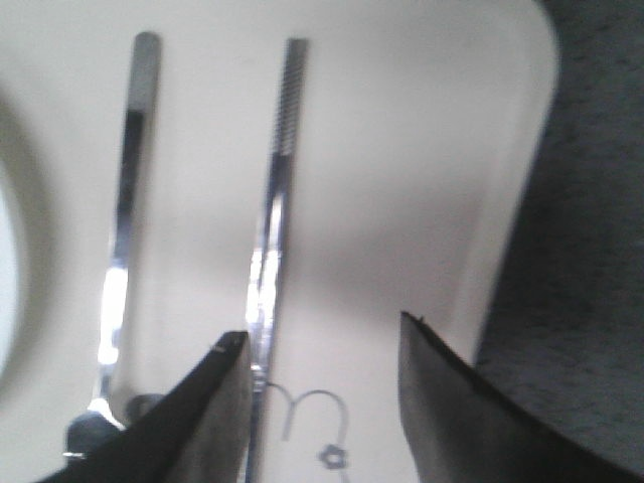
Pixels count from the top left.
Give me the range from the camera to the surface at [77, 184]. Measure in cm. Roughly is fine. around 19 cm
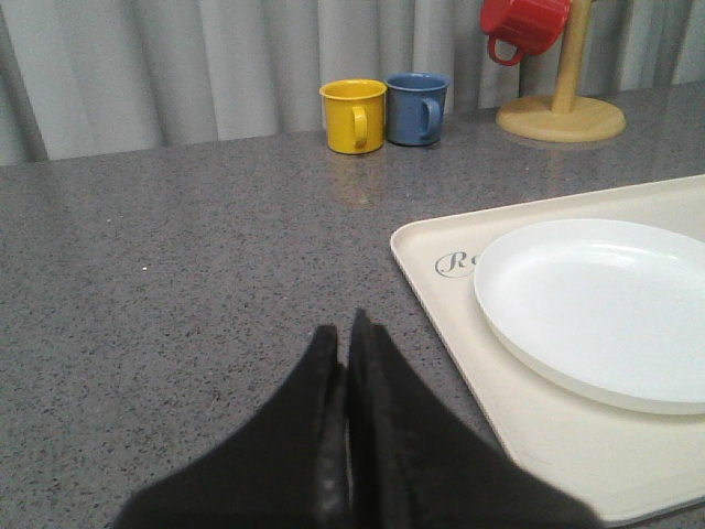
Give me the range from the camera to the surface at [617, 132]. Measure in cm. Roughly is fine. around 63 cm
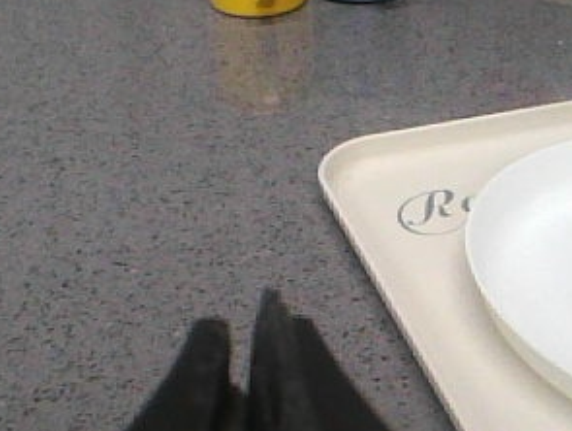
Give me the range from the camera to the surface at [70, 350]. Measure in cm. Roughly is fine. around 35 cm
